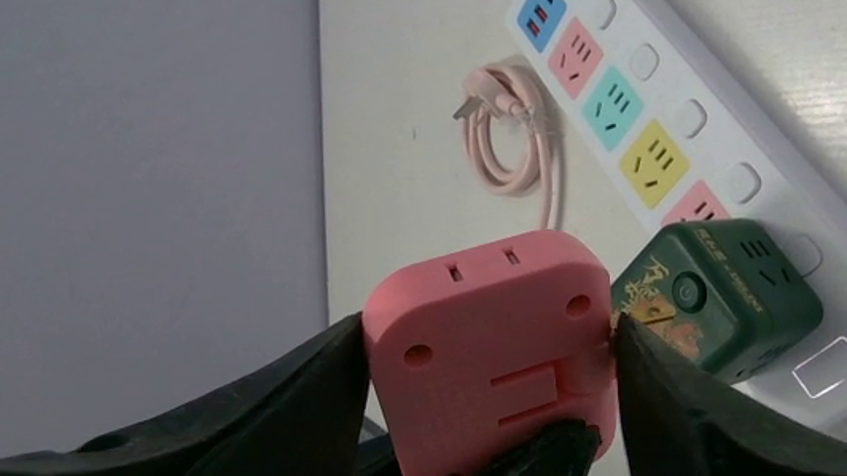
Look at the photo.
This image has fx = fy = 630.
[request] Suppose two grippers wait at opposite side edges of the image. Which one, left or right, has the shorter reach to the white power strip?
[reply] right
[request] The white power strip is not as close as the free pink socket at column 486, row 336 to which side edge of the photo, right or left?
[reply] left
[request] If a scanner swept across the photo starting from its right edge, which would it reach first, the free pink socket or the adapter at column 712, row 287?
[reply] the adapter
[request] If a background remover erased everything farther away than the nearer of the free pink socket and the adapter, would the free pink socket be erased?
[reply] no
[request] In a depth visualization where nearer surfaces are drawn brighter, which would appear darker, the free pink socket or the adapter?
[reply] the adapter
